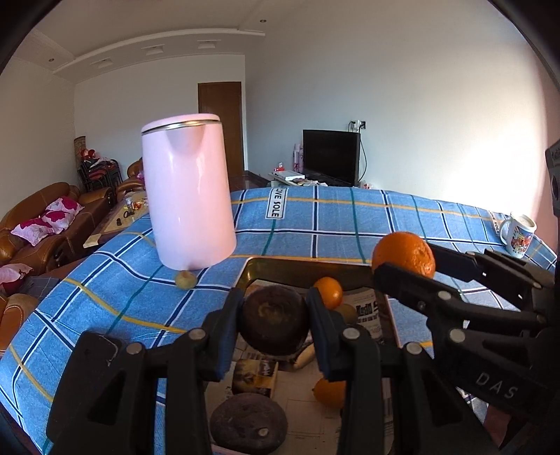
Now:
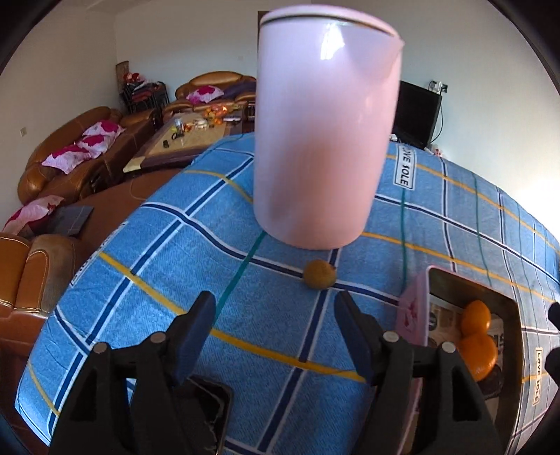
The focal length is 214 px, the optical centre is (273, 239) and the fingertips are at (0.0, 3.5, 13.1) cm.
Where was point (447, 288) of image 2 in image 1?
[271, 272]
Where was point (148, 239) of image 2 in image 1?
[92, 268]
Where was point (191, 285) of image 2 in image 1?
[114, 293]
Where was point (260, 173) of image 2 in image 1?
[152, 226]
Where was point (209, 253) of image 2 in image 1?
[127, 277]
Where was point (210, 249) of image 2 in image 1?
[128, 275]
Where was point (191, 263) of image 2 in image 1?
[115, 281]
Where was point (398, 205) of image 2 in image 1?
[268, 232]
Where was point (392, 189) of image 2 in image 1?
[264, 223]
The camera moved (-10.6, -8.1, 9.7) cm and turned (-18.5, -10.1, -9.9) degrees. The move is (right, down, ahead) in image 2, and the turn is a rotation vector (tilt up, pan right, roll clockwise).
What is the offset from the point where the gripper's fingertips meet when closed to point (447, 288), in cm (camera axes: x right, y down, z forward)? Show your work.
Same point in image 1: (271, 272)
Lens distortion: too large to triangulate
Depth ≈ 14.8 cm
Right of the camera ≈ 16.3 cm
Down from the camera ≈ 4.6 cm
From the fingertips = (right, down, depth) - fingertips = (16.3, 4.6, 14.8) - (0.0, 3.5, 13.1) = (16.3, 1.1, 1.7) cm
If I closed now, would that point be between the fingertips? no
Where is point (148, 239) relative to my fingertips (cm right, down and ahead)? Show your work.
Same point in image 1: (92, 268)
Lens distortion: large, but it has little effect on this depth
Without the rotation = (92, 268) rotated by (18.5, 10.1, 9.9) degrees = (148, 173)
Parallax in y = 173 - 239 = -66 px
Pixels from centre = 173 - 239 = -66 px
Depth = (focal length · move down - pixels from centre · move ahead) / parallax = (214 · (-8.1) - (-66) · 9.7) / (-66) = (-1733.4 - (-640.2)) / (-66) = -1093.2 / (-66) = 16.6 cm
Right of the camera ≈ -11.1 cm
Down from the camera ≈ 0.0 cm
From the fingertips = (right, down, depth) - fingertips = (-11.1, 0.0, 16.6) - (0.0, 3.5, 13.1) = (-11.1, -3.5, 3.5) cm
If I closed now, would that point be between the fingertips? no
